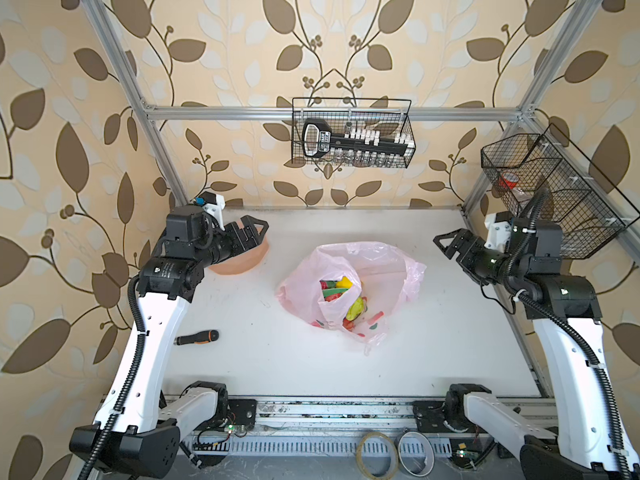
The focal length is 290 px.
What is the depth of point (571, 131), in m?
0.779
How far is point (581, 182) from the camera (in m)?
0.705
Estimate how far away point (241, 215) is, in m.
1.228
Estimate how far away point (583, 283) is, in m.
0.422
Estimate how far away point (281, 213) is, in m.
1.215
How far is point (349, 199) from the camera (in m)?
1.237
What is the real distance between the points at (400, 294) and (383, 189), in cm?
60.5
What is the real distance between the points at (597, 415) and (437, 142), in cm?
86.3
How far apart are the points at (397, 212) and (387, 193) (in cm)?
10.0
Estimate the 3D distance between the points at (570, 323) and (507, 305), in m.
0.690
